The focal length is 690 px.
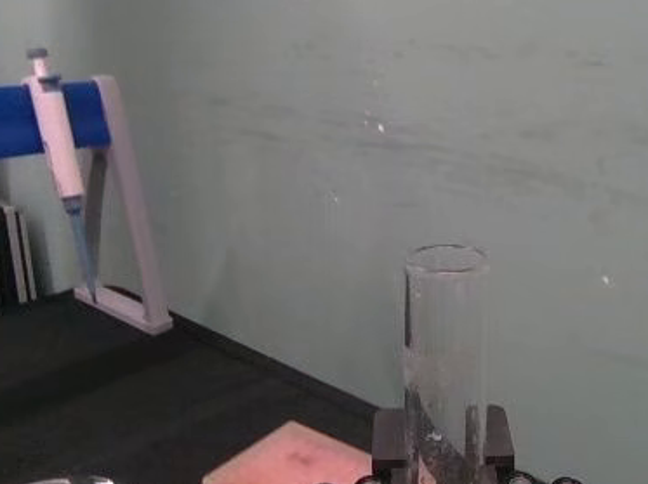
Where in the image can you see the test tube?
[445, 340]

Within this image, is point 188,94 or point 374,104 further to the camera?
point 188,94

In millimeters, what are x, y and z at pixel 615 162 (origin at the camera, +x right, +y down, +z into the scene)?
(305, -83, 684)

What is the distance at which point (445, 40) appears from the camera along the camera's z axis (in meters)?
0.79

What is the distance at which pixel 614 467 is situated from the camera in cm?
78.0

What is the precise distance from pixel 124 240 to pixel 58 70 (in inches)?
15.94

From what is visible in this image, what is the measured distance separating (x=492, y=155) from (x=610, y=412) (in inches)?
12.77

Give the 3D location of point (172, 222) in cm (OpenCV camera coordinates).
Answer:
(-28.0, -3.9, 132.0)

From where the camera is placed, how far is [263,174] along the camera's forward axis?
1097mm

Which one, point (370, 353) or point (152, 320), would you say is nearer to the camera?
point (152, 320)

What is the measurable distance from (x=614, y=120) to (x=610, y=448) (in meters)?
0.38

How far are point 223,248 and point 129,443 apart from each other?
2.178ft

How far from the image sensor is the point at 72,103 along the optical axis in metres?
0.72

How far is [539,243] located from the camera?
77.4cm

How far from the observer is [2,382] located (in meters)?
0.69

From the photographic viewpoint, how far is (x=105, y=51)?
134.5 centimetres

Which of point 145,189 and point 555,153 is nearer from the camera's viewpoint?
point 555,153

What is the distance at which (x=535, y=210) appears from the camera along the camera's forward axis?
30.13 inches
